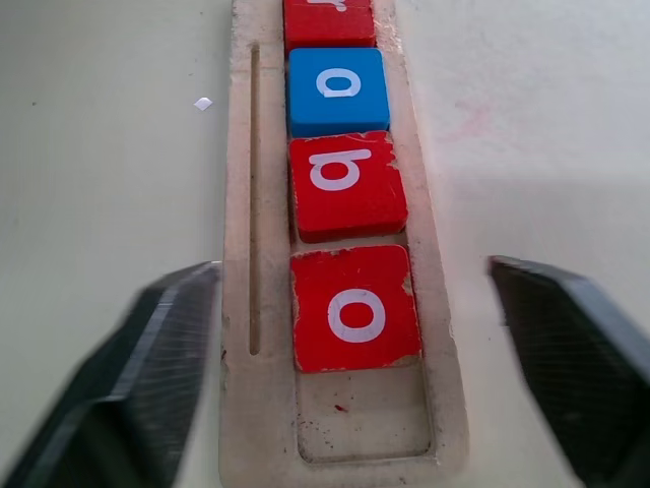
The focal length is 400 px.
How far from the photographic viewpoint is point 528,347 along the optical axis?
3.16 inches

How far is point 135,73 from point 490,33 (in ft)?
0.45

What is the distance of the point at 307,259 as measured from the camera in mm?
105

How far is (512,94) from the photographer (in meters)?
0.14

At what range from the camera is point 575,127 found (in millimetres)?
138

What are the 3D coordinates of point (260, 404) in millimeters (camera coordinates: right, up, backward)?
(-15, -40, -99)

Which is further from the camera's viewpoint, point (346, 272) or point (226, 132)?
point (226, 132)

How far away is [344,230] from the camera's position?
0.11 meters

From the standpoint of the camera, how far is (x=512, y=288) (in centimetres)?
8.7

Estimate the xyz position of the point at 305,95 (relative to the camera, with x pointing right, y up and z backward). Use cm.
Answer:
(-0.5, 4.7, -12.7)

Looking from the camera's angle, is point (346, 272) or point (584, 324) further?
point (346, 272)

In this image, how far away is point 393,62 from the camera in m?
0.14

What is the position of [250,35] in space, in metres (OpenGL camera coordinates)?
(-0.025, 0.075, -0.144)

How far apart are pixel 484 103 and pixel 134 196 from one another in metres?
0.12

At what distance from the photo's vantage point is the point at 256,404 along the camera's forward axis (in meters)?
0.10

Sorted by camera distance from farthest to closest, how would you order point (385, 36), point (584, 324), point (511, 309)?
point (385, 36) → point (511, 309) → point (584, 324)

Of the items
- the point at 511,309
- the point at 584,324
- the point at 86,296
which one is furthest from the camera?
the point at 86,296

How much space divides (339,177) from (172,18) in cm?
10.1

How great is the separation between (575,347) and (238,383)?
7.4cm

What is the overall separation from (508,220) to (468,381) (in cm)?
5.1

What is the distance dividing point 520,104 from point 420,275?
7.9cm

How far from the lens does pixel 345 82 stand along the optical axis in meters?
0.13

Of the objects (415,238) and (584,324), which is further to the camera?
(415,238)
